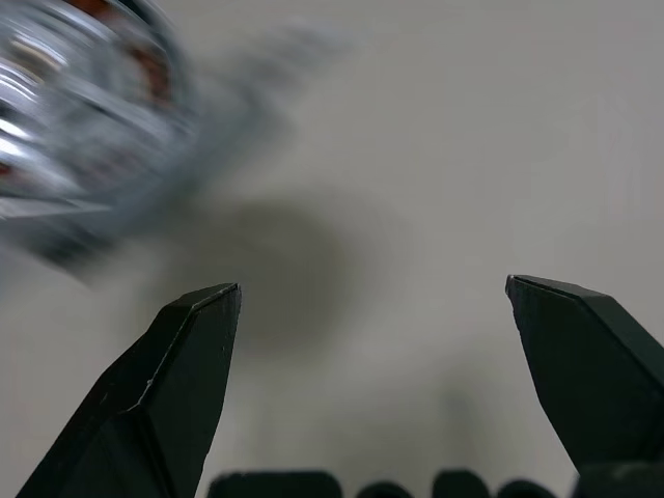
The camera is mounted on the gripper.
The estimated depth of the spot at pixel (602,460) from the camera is 0.069 m.
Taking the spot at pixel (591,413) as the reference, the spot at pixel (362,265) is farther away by 0.104 m.
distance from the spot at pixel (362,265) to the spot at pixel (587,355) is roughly 0.108 m
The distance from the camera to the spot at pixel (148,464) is 0.062 m.
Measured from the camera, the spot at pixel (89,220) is 0.144 m away.
